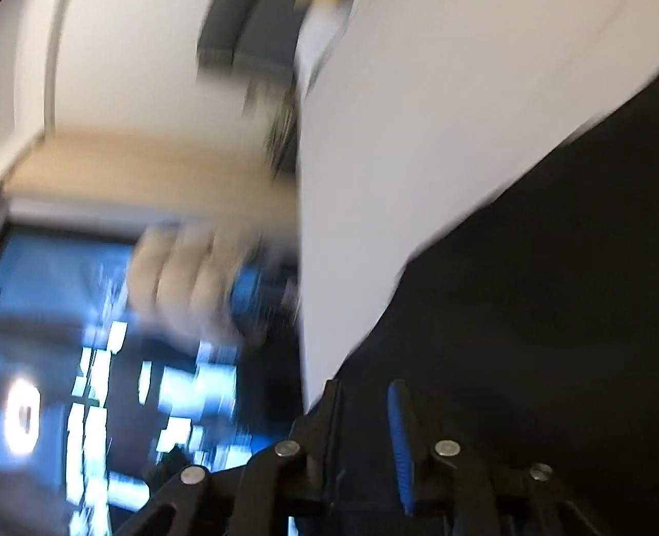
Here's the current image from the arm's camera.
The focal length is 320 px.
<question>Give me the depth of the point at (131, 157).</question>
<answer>1648 mm.</answer>
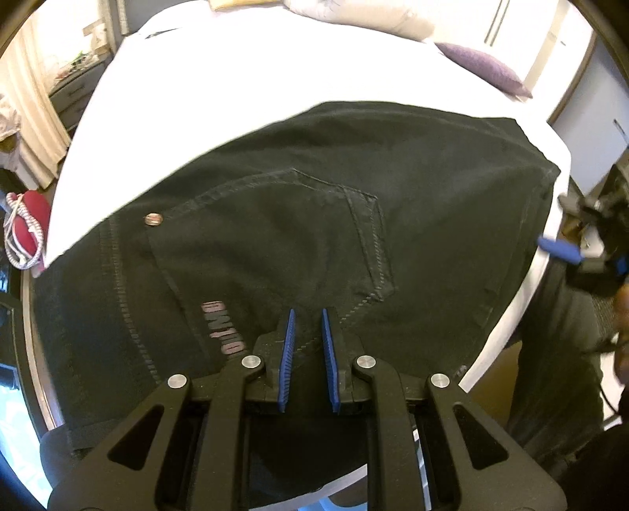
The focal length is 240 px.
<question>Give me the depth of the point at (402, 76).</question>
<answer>445 mm.</answer>
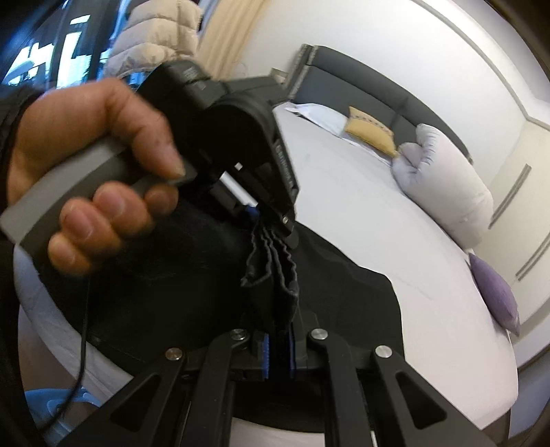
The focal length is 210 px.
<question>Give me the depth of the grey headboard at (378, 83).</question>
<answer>1340 mm.</answer>
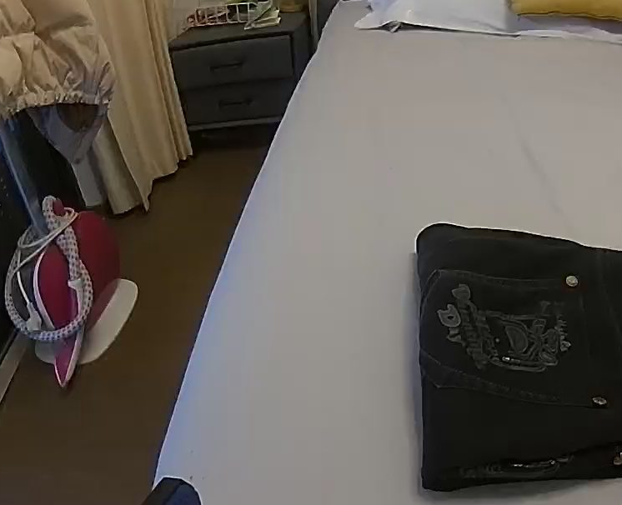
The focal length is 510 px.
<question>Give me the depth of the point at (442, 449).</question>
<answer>296 mm.</answer>
